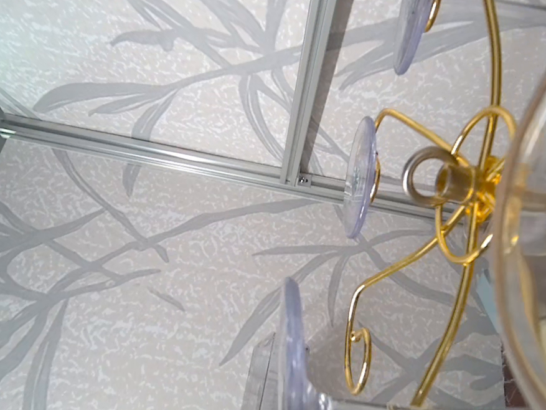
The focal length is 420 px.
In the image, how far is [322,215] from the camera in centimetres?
81.2

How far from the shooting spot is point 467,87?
0.59m

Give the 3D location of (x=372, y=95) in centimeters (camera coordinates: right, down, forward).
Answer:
(15.1, -15.2, 63.2)

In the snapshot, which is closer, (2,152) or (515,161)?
(515,161)

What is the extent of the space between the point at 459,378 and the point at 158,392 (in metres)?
0.50

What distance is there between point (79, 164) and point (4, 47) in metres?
0.21

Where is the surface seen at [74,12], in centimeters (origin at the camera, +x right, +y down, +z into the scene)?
(-27.3, -24.7, 60.9)

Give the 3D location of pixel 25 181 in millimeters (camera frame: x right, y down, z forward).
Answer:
(-450, -37, 794)

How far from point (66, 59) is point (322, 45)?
0.41 metres

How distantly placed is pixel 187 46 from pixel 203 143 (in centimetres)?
20.0

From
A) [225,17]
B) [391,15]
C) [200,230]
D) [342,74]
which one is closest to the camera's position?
[391,15]

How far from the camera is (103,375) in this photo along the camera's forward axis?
65.5cm

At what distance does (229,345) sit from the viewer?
69.1 cm

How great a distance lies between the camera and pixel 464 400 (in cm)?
67.1

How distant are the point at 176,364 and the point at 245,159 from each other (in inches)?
14.40

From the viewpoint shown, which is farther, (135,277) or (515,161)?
(135,277)

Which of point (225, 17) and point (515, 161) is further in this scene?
point (225, 17)

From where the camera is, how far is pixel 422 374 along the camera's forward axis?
68.9 cm

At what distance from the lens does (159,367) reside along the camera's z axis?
0.67m

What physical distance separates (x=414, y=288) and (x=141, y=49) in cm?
59.1

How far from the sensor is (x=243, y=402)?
65.0 cm

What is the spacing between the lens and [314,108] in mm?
674

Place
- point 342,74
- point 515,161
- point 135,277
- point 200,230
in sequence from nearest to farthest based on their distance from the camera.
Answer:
point 515,161 < point 342,74 < point 135,277 < point 200,230
